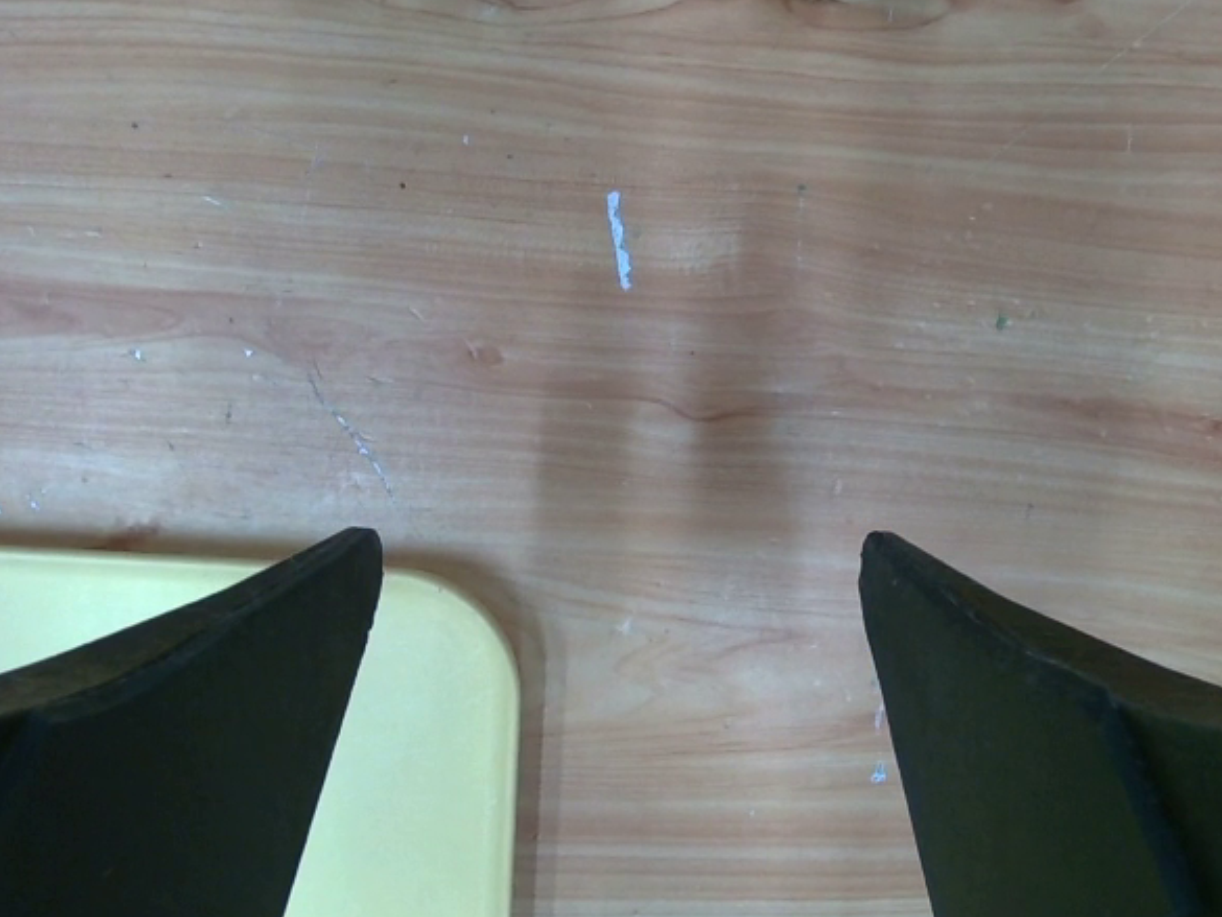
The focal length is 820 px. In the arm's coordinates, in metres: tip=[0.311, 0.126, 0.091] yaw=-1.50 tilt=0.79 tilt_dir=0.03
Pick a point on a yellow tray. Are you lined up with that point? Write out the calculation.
Yellow tray: pixel (410, 849)
Where the gripper would land if lowered straight down: (617, 494)
Error right in the picture ~ -0.059 m
Error up in the picture ~ -0.103 m
Picture right, in the arm's axes = (cos(yaw), sin(yaw)) = (cos(-1.50), sin(-1.50)) = (0.071, -0.997)
Picture up, in the arm's axes = (-sin(yaw), cos(yaw)) = (0.997, 0.071)
Move = error right * picture right + error up * picture up = -0.059 * (0.071, -0.997) + (-0.103) * (0.997, 0.071) = (-0.107, 0.052) m
Target = tip + move = (0.311, 0.126) + (-0.107, 0.052) = (0.204, 0.178) m
Length of the move = sqrt((-0.107)**2 + 0.052**2) = 0.119 m
Lined up (within 0.02 m)? 0.119 >= 0.02, so no
